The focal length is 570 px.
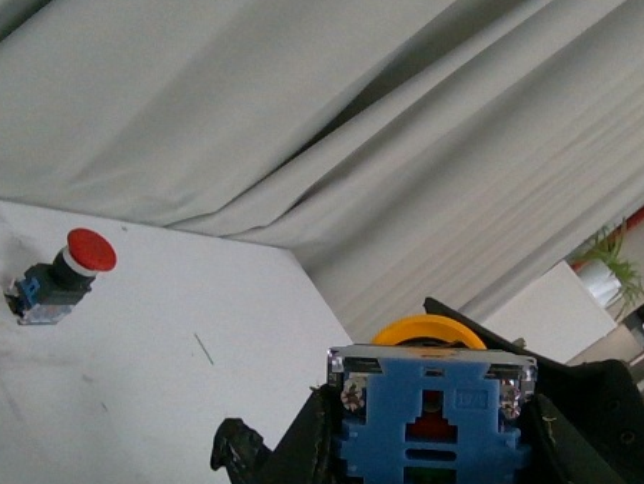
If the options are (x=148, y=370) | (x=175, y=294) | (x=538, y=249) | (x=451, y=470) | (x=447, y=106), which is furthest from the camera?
(x=538, y=249)

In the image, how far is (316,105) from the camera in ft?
1.924

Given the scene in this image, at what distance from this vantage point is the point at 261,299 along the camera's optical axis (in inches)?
29.46

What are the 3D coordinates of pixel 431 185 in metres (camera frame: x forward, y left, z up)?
(0.880, -0.170, 0.087)

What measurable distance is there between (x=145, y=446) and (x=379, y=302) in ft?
2.280

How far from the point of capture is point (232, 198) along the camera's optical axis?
0.676m

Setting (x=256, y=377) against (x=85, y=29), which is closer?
(x=85, y=29)

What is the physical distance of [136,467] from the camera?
40.8 centimetres

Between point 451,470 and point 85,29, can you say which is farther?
point 85,29

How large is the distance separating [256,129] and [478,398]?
20.21 inches

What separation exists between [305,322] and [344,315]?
0.214 metres

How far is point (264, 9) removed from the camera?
17.51 inches

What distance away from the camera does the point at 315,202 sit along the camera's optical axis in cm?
76.3

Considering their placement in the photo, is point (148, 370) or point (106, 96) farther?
point (148, 370)

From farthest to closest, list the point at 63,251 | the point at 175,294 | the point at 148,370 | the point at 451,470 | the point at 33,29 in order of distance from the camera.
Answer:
the point at 175,294, the point at 148,370, the point at 63,251, the point at 33,29, the point at 451,470

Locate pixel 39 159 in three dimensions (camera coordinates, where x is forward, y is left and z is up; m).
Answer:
(0.460, 0.216, 0.063)

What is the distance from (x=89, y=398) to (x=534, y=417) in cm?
40.0

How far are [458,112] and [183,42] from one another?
0.395 m

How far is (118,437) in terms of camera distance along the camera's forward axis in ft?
1.362

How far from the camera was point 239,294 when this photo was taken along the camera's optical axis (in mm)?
712

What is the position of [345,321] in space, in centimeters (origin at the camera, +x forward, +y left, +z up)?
(104.0, -4.4, -14.6)

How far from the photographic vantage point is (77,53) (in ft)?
1.255

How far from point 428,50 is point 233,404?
42.4 centimetres
